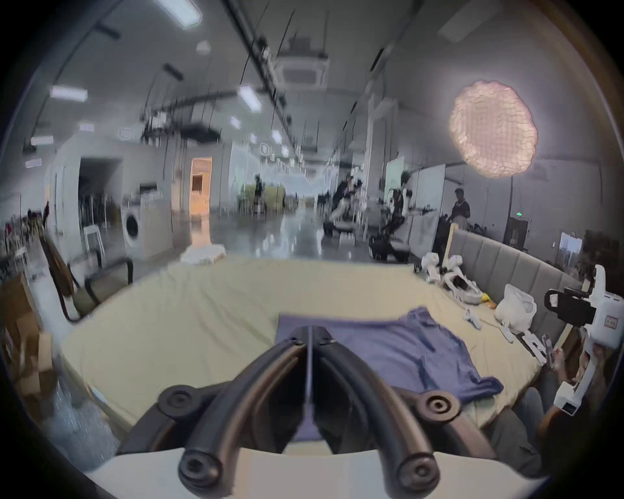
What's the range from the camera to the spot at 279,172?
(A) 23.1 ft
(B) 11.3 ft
(A)
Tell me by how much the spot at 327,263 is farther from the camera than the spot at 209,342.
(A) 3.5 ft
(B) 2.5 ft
(B)
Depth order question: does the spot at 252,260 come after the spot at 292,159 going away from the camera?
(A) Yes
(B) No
(B)
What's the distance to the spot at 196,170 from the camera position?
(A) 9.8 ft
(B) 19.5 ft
(B)
